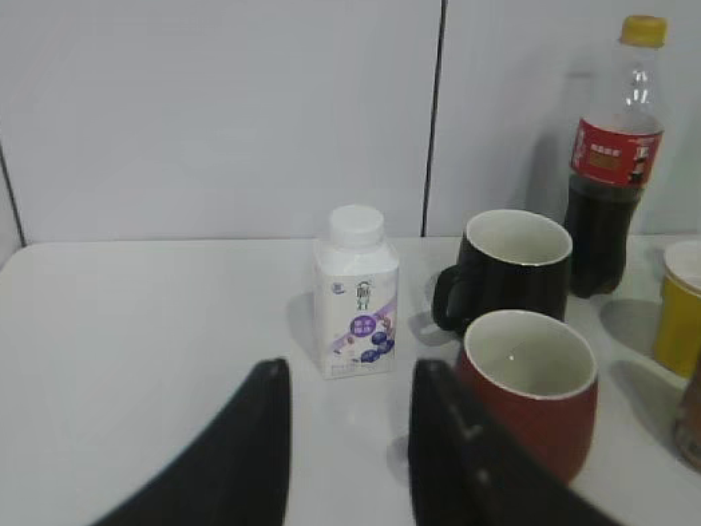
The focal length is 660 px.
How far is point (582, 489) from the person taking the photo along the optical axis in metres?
0.423

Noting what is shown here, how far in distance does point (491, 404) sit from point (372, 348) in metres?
0.119

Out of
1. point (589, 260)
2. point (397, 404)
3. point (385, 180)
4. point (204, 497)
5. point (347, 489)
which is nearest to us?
point (204, 497)

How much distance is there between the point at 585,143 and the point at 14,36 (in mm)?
479

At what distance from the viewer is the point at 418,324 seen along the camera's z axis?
553 millimetres

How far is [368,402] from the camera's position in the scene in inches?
18.72

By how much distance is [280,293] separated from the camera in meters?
0.582

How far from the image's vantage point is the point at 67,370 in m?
0.494

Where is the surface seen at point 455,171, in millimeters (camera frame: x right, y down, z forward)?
(102, -89, 639)

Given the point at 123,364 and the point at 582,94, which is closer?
the point at 123,364

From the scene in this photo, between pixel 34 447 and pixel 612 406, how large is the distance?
39.6 centimetres

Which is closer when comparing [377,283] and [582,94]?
[377,283]

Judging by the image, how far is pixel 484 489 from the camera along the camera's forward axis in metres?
0.079

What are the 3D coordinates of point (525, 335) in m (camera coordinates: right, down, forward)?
(0.114, 0.047, 0.439)

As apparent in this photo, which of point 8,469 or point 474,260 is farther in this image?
point 474,260

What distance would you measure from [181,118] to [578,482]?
429 mm

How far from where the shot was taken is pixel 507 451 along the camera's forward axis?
3.44 inches

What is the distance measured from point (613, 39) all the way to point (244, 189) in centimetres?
36.0

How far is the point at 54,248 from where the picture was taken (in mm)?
633

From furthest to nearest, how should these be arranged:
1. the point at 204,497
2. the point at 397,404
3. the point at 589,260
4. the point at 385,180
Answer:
the point at 385,180
the point at 589,260
the point at 397,404
the point at 204,497

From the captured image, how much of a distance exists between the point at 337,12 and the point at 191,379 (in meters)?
0.322

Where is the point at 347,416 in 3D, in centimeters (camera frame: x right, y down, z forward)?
(-0.2, 10.7, 46.4)

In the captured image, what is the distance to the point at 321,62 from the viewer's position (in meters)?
0.570
